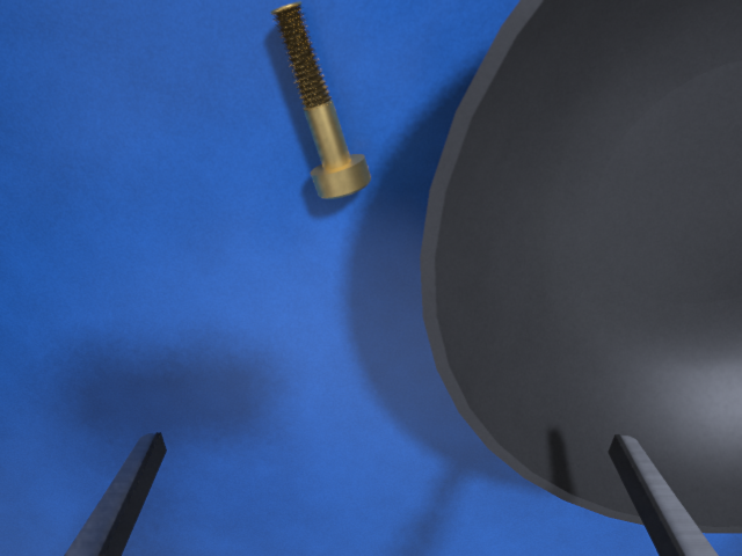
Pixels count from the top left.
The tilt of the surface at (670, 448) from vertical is 35 deg.
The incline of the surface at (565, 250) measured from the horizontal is 6 deg.
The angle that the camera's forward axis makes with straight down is 29 deg.
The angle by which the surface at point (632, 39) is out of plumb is 58 deg.
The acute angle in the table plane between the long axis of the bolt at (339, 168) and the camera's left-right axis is 74 deg.
